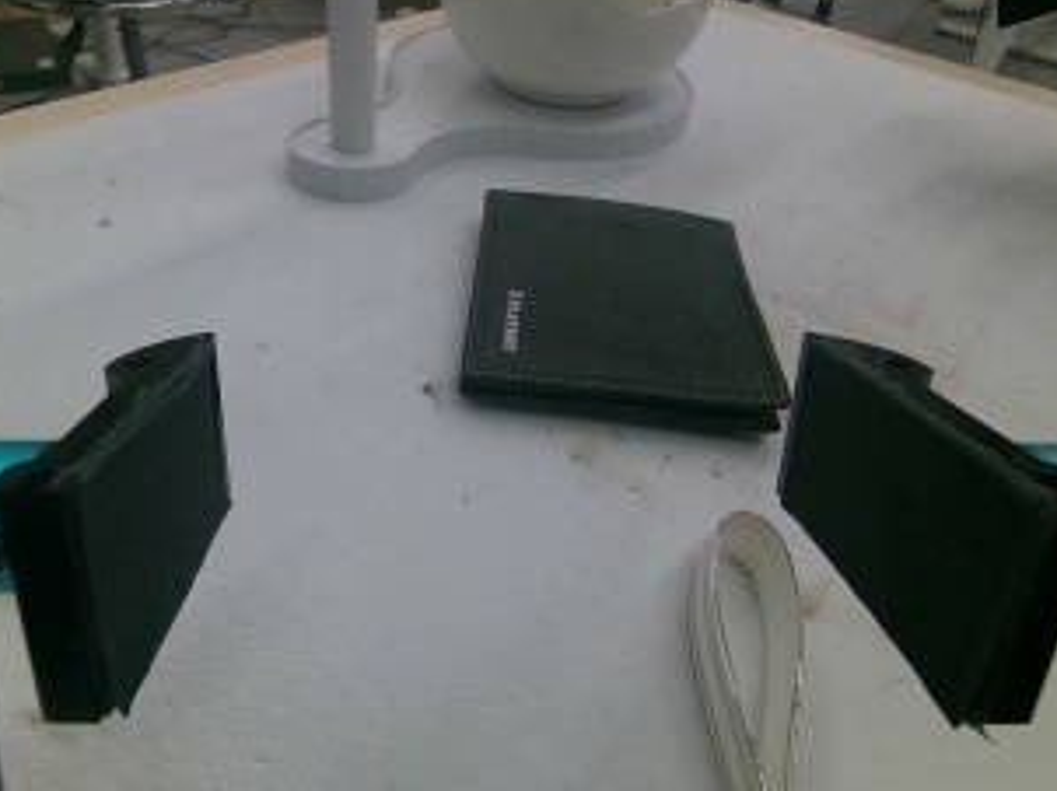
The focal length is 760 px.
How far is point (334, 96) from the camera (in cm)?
32.0
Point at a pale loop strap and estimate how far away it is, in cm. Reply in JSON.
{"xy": [750, 642], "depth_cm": 18.2}
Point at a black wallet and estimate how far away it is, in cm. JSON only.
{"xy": [617, 309], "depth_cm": 25.6}
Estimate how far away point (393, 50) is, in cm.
42.9
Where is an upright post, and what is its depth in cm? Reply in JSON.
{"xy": [348, 47], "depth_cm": 30.4}
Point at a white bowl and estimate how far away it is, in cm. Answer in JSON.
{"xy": [575, 15], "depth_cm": 33.1}
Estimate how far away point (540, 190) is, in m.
0.345
